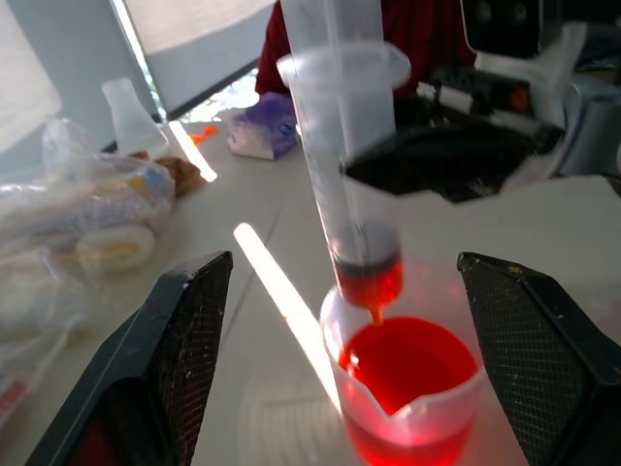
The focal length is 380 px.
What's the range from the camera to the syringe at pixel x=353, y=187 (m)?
0.153
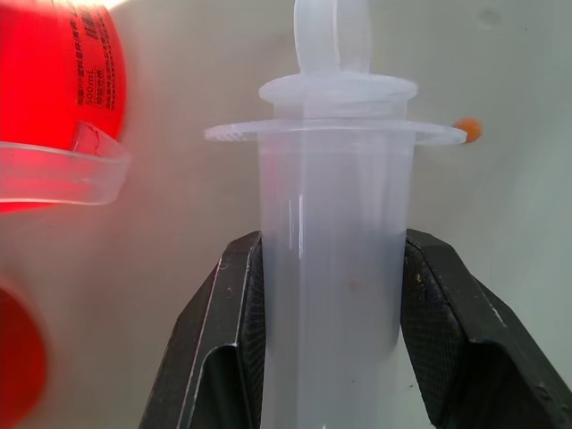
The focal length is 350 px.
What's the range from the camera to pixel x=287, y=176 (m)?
0.078
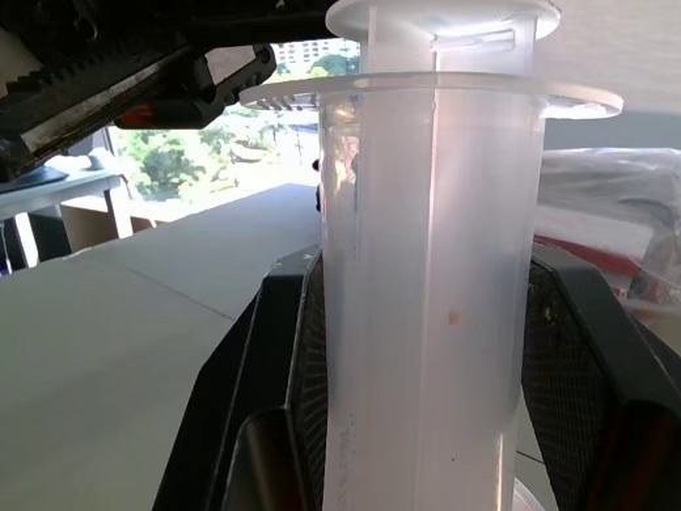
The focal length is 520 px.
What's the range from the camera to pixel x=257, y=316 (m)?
0.074
